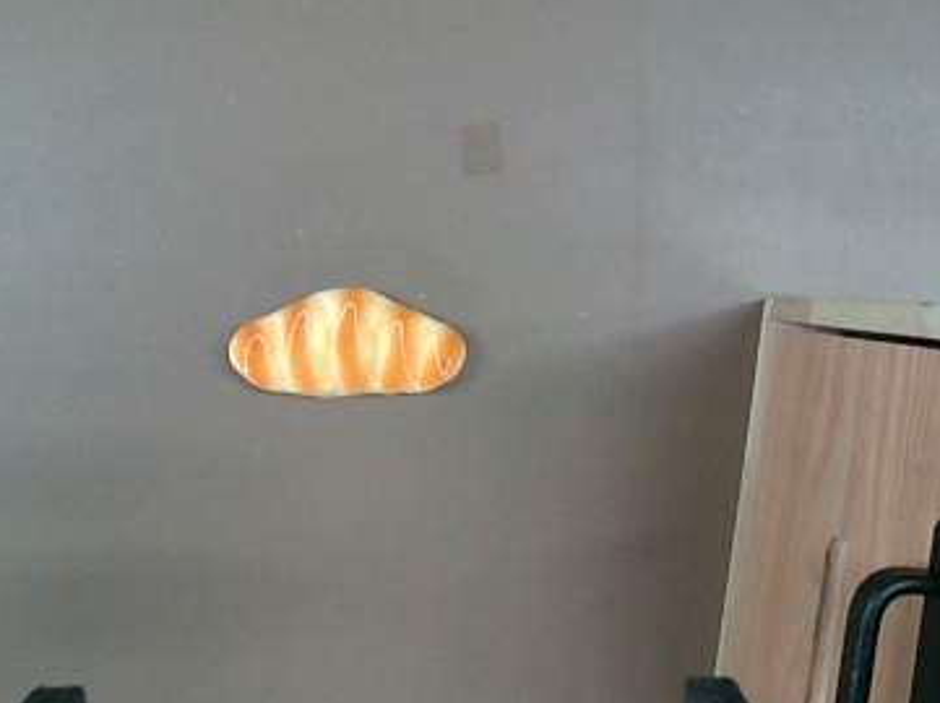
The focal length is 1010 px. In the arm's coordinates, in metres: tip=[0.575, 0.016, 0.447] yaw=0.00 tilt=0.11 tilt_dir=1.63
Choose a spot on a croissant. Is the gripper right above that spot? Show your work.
Croissant: pixel (345, 350)
Where the gripper would land: (436, 378)
Error right in the image ≈ -0.051 m
Error up in the image ≈ 0.018 m
Image right, in the arm's axes = (cos(yaw), sin(yaw)) = (cos(0.00), sin(0.00)) = (1.000, 0.000)
Image up, in the arm's axes = (-sin(yaw), cos(yaw)) = (0.000, 1.000)
Move = error right × image right + error up × image up = -0.051 × (1.000, 0.000) + 0.018 × (0.000, 1.000) = (-0.051, 0.018) m
New position = tip + move = (0.575, 0.016) + (-0.051, 0.018) = (0.524, 0.034) m
Length of the move = √((-0.051)² + 0.018²) = 0.054 m
Lined up (within 0.02 m)? 0.054 ≥ 0.02, so no
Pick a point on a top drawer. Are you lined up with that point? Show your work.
Top drawer: pixel (863, 467)
Where the gripper would land: (436, 378)
Error right in the image ≈ 0.189 m
Error up in the image ≈ -0.027 m
Image right, in the arm's axes = (cos(yaw), sin(yaw)) = (cos(0.00), sin(0.00)) = (1.000, 0.000)
Image up, in the arm's axes = (-sin(yaw), cos(yaw)) = (0.000, 1.000)
Move = error right × image right + error up × image up = 0.189 × (1.000, 0.000) + (-0.027) × (0.000, 1.000) = (0.189, -0.027) m
New position = tip + move = (0.575, 0.016) + (0.189, -0.027) = (0.764, -0.011) m
Length of the move = √(0.189² + (-0.027)²) = 0.191 m
Lined up (within 0.02 m)? 0.191 ≥ 0.02, so no
